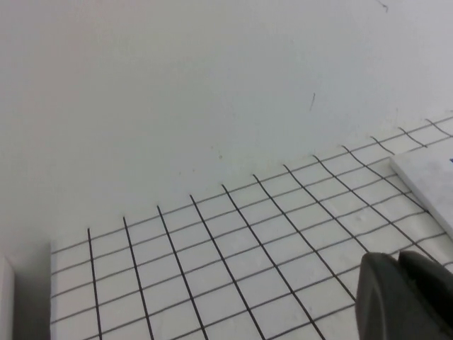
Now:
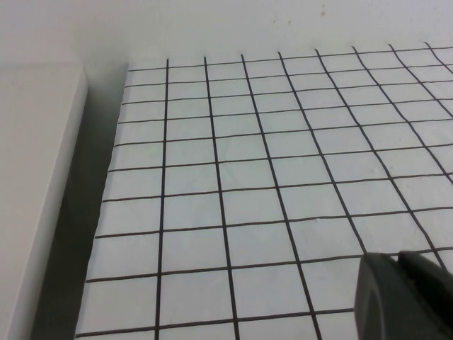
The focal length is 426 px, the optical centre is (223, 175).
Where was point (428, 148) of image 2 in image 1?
[337, 277]
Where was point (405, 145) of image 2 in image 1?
[318, 279]
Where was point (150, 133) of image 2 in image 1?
[84, 327]
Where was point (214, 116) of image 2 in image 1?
[144, 289]
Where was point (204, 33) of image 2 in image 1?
[118, 198]
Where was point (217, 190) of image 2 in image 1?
out of view
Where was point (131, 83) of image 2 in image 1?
[56, 268]
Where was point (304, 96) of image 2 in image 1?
[221, 241]
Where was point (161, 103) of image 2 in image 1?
[89, 285]
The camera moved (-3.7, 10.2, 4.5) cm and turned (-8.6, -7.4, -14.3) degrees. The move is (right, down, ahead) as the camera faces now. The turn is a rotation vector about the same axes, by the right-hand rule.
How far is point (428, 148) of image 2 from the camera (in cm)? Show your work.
Match in image 1: (337, 277)
Lens distortion: small
With the camera's turn undone = (337, 277) rotated by (8.6, 7.4, 14.3) degrees = (372, 246)
Shift in y = 246 − 148 = 98 px
Pixels from centre = 246 − 175 = 71 px
Depth = (focal length × move down − pixels from centre × move ahead) ÷ shift = (426 × 10.2 − 71 × 4.5) ÷ 98 = (4345.2 − 319.5) ÷ 98 = 4025.7 ÷ 98 = 41.1 cm
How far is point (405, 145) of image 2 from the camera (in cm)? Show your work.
Match in image 1: (318, 279)
Lens distortion: small
With the camera's turn undone = (318, 279) rotated by (8.6, 7.4, 14.3) degrees = (352, 243)
Shift in y = 243 − 145 = 98 px
Pixels from centre = 243 − 175 = 68 px
Depth = (focal length × move down − pixels from centre × move ahead) ÷ shift = (426 × 10.2 − 68 × 4.5) ÷ 98 = (4345.2 − 306) ÷ 98 = 4039.2 ÷ 98 = 41.2 cm
